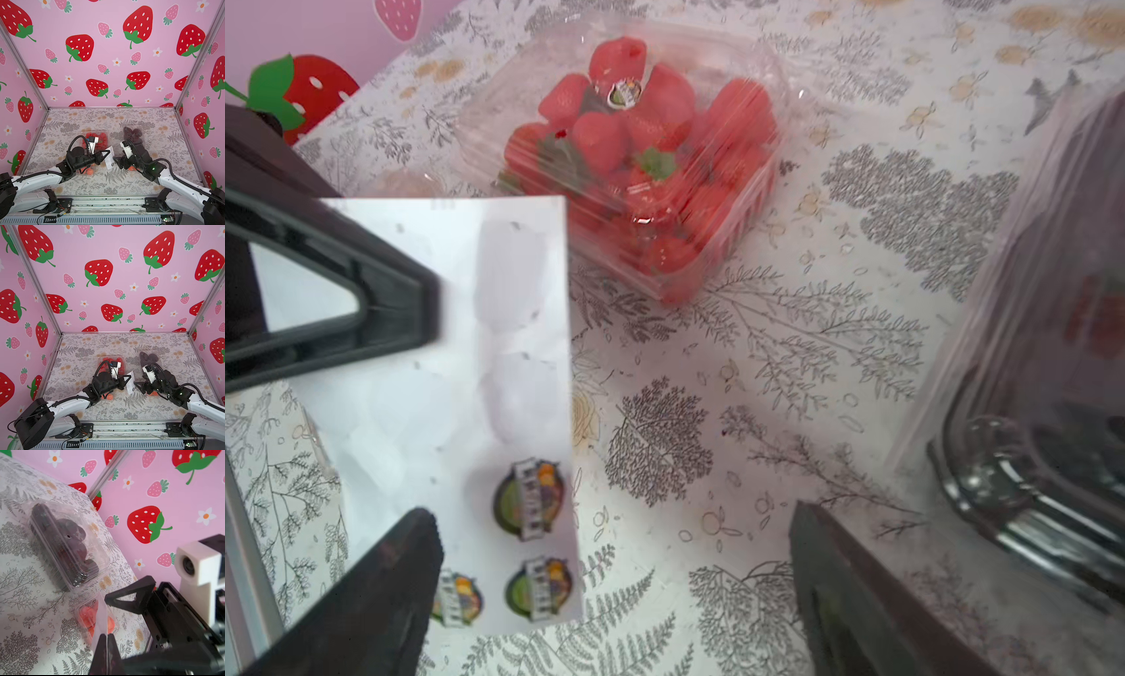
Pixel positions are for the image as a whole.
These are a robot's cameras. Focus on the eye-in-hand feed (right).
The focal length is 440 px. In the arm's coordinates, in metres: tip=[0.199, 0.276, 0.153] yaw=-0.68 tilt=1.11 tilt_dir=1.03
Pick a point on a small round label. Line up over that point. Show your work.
Small round label: pixel (623, 93)
Going straight down, the gripper lands at: (696, 585)
Offset right in the picture ≈ -0.007 m
Offset up in the picture ≈ 0.219 m
Picture right, in the arm's axes = (cos(yaw), sin(yaw)) = (cos(-0.68), sin(-0.68)) = (0.778, -0.629)
Picture up, in the arm's axes = (-sin(yaw), cos(yaw)) = (0.629, 0.778)
Move = offset right × picture right + offset up × picture up = -0.007 × (0.778, -0.629) + 0.219 × (0.629, 0.778) = (0.132, 0.175) m
New position = tip + move = (0.199, 0.276) + (0.132, 0.175) = (0.331, 0.451) m
Length of the move = √(0.132² + 0.175²) = 0.219 m
Lined up before the move (within 0.02 m)? 0.219 ≥ 0.02, so no
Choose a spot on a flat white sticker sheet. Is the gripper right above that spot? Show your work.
Flat white sticker sheet: pixel (425, 390)
Going straight down, the gripper lands at: (696, 585)
Offset right in the picture ≈ -0.039 m
Offset up in the picture ≈ 0.026 m
Picture right, in the arm's axes = (cos(yaw), sin(yaw)) = (cos(-0.68), sin(-0.68)) = (0.778, -0.629)
Picture up, in the arm's axes = (-sin(yaw), cos(yaw)) = (0.629, 0.778)
Move = offset right × picture right + offset up × picture up = -0.039 × (0.778, -0.629) + 0.026 × (0.629, 0.778) = (-0.014, 0.045) m
New position = tip + move = (0.199, 0.276) + (-0.014, 0.045) = (0.185, 0.321) m
Length of the move = √((-0.014)² + 0.045²) = 0.047 m
Lined up (within 0.02 m)? 0.047 ≥ 0.02, so no
